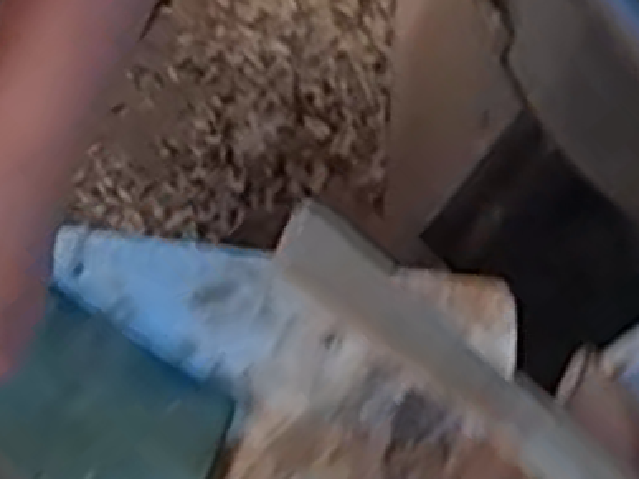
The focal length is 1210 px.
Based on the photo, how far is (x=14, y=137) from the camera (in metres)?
0.377

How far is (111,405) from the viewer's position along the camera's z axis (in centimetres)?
58.2

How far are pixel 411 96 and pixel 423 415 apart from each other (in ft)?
2.790

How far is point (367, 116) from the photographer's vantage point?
4.548 ft

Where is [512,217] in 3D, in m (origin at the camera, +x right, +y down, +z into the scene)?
(0.159, -0.020, 1.027)

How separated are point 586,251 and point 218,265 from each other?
18.56 inches

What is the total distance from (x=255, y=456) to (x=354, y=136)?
826mm

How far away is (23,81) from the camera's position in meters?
0.375

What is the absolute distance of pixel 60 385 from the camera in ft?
1.898

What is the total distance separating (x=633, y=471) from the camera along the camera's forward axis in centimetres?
62.8

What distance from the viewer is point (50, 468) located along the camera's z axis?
22.34 inches

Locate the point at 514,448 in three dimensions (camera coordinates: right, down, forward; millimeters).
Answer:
(83, 90, 544)

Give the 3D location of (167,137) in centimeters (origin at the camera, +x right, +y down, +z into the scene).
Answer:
(-17.3, -11.5, 136.1)

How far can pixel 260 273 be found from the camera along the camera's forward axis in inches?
24.16

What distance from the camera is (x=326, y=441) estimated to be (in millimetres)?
583
